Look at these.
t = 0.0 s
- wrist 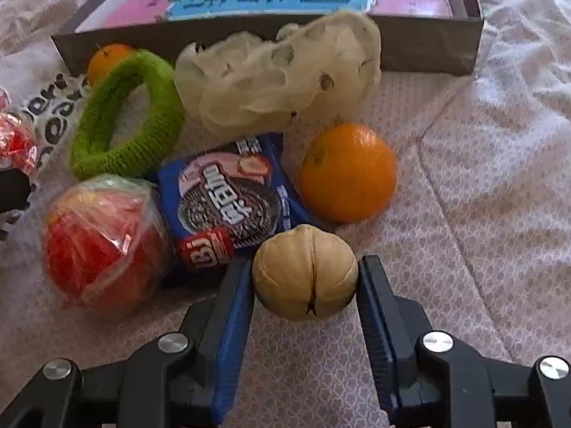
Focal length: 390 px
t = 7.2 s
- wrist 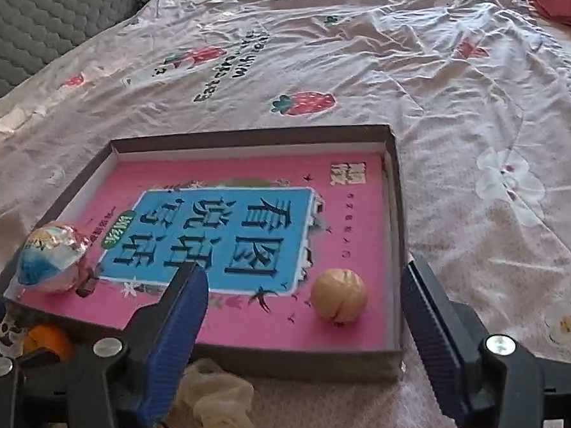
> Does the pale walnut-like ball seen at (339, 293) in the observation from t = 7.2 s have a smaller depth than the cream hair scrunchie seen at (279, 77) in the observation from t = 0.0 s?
No
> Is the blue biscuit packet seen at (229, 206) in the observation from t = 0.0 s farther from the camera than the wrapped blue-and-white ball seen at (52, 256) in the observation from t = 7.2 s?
No
